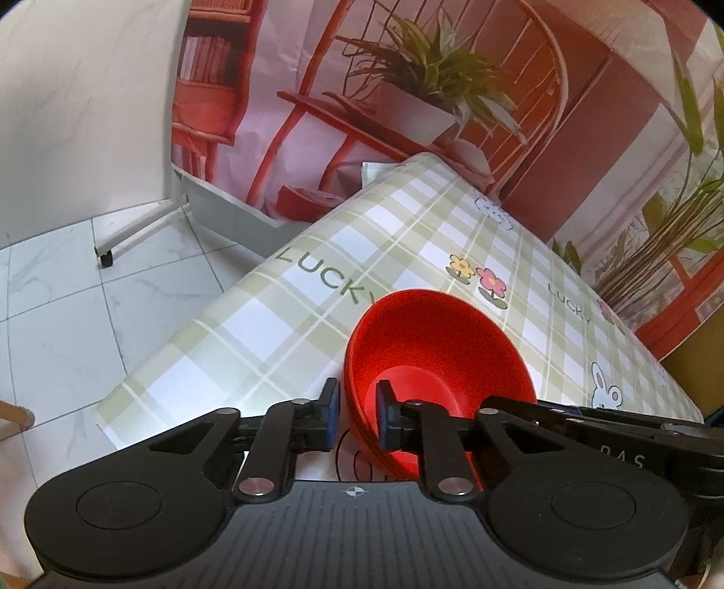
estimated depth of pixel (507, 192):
550 mm
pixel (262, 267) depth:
247 mm
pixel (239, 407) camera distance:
174 mm
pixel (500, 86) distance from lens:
417 mm
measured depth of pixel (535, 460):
63 mm
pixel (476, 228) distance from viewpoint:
418 mm
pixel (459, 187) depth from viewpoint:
490 mm
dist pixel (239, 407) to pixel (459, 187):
457 mm
